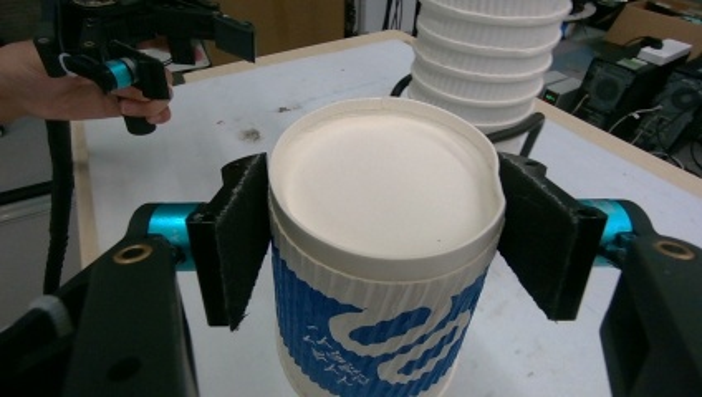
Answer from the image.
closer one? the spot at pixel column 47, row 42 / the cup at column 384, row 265 cup at column 384, row 265
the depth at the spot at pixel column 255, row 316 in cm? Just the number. 25.4
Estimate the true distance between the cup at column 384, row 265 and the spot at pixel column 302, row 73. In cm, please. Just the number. 52.1
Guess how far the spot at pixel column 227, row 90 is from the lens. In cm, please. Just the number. 50.4
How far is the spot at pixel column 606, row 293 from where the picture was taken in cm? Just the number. 27.0
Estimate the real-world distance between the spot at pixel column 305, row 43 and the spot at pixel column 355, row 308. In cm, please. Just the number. 212.4
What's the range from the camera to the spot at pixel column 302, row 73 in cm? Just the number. 54.6
